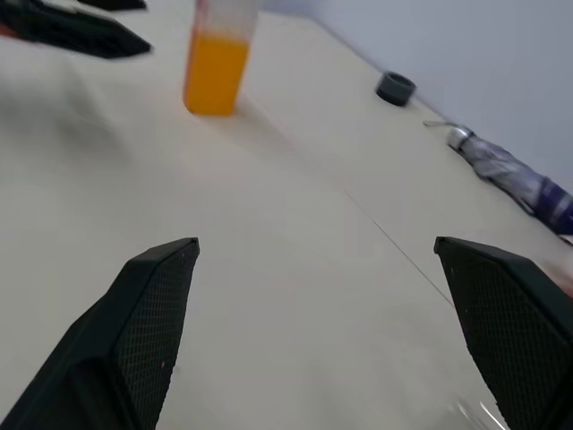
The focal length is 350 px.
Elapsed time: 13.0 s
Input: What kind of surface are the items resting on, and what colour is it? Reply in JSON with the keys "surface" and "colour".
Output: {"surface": "flat tabletop", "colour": "off-white"}
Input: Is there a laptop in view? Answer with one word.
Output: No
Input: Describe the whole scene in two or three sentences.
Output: A wrist camera looks across a pale, flat surface, with two black textured gripper fingers reaching in from the lower left and lower right. Toward the back are a blurry container with an orange lower part, a short black cylindrical object, and a folded item in purple and grey with a cord at its end. Another dark, blurry gripper-like shape enters from the upper left.
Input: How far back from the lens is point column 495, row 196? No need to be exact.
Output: 504 mm
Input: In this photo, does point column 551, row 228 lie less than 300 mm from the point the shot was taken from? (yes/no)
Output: No
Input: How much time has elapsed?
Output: The elapsed time is 13.0 seconds.
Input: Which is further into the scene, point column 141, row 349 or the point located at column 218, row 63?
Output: The point located at column 218, row 63
